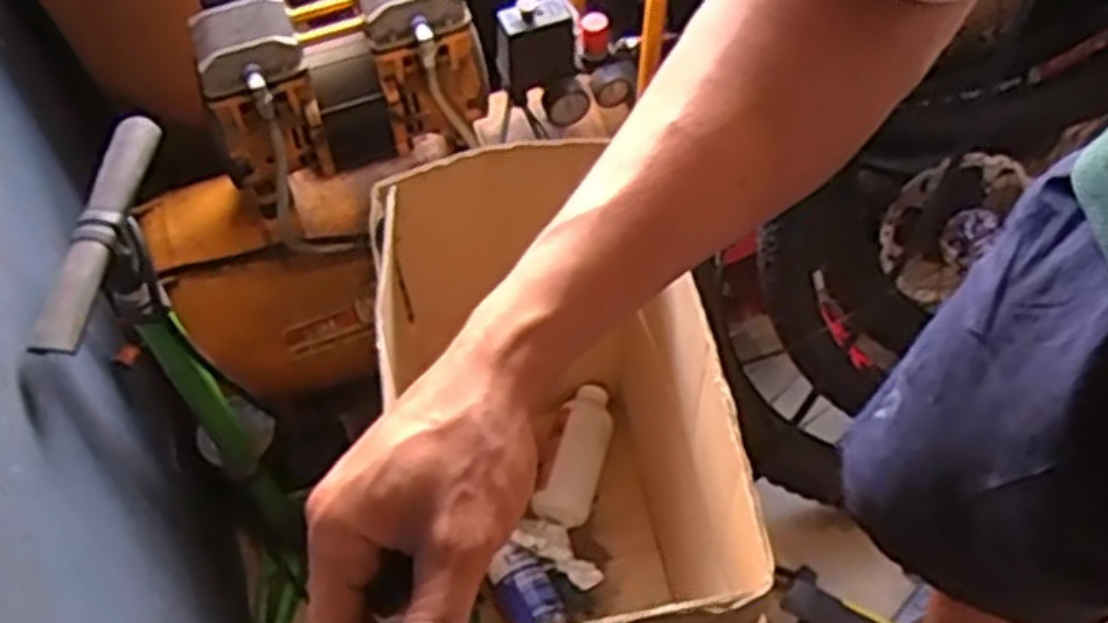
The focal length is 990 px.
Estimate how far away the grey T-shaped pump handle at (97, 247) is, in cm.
78.3
